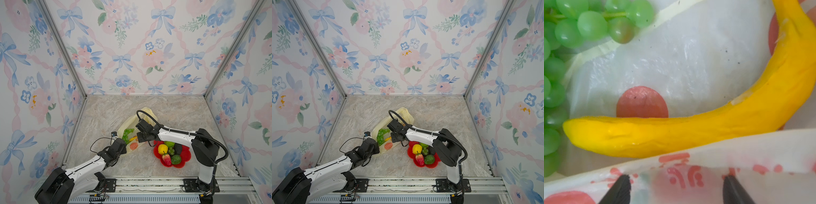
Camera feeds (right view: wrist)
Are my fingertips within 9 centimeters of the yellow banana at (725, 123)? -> yes
